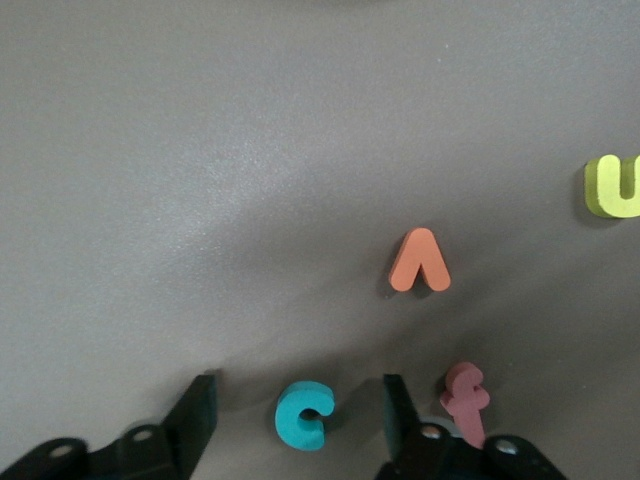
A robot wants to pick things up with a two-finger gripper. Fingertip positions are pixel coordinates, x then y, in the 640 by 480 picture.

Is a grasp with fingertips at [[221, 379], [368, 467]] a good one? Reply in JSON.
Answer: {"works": true}

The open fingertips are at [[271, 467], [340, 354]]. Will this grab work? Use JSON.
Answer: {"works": true}

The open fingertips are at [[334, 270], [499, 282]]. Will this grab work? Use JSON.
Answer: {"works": true}

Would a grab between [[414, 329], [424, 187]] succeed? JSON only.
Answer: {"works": true}

